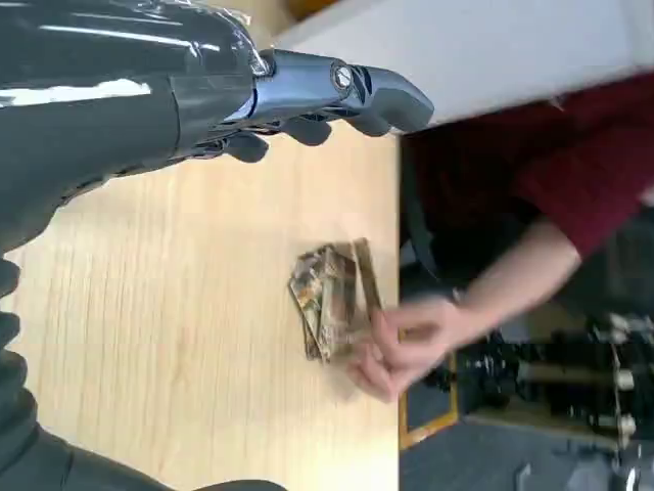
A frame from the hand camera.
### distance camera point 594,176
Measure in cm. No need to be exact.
~54 cm

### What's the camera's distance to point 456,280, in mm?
~749 mm

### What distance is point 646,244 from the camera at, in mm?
~813 mm

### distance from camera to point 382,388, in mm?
~391 mm

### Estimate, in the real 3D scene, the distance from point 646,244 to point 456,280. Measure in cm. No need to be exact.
~37 cm

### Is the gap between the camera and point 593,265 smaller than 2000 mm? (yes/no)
yes

